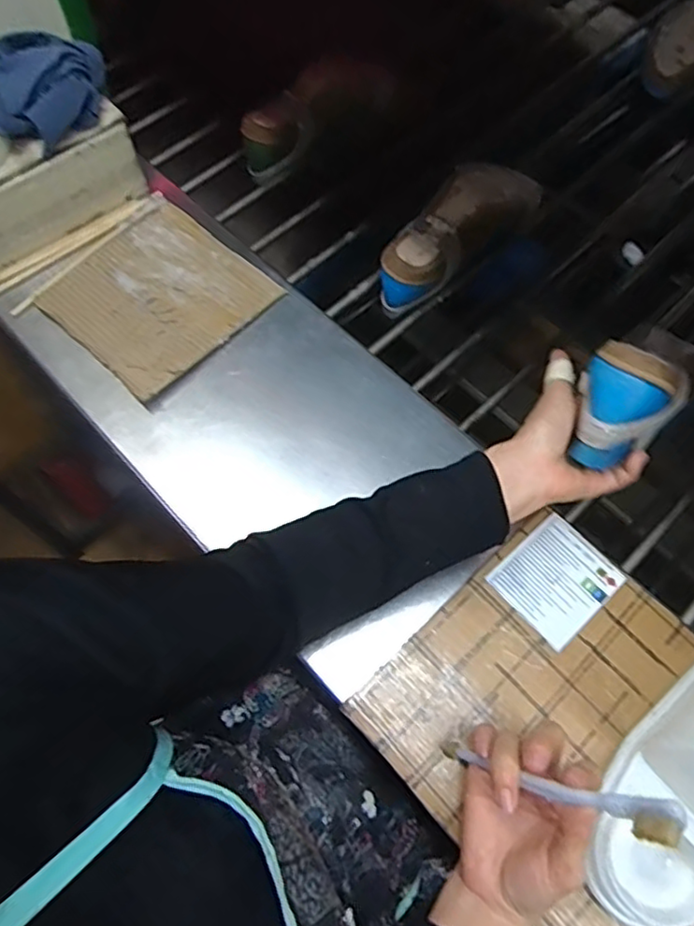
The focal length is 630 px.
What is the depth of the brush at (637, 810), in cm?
37.6
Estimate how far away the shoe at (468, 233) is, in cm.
68.9
